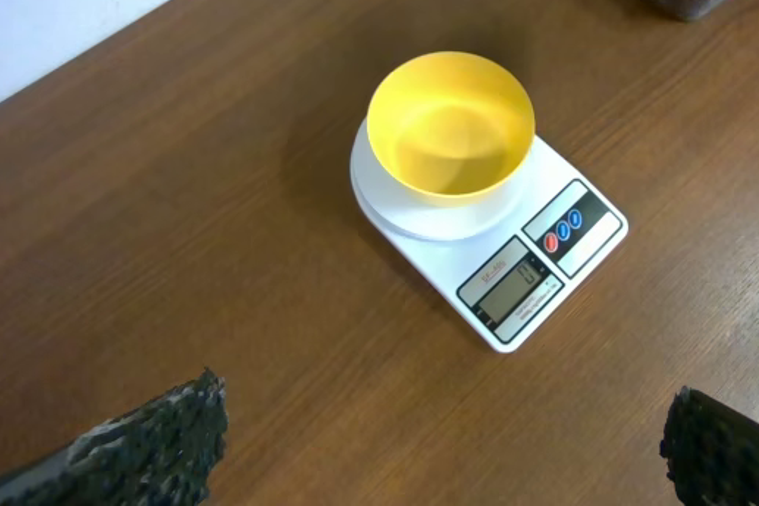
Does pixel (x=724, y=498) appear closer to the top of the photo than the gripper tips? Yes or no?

no

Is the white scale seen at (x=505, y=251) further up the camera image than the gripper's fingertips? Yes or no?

yes

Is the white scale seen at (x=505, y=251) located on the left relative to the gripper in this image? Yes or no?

no

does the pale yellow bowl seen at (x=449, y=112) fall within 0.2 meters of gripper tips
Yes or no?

no

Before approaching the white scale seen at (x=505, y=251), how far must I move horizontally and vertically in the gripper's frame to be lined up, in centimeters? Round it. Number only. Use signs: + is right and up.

[4, -10]

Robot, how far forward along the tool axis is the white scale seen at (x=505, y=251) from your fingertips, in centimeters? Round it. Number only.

26

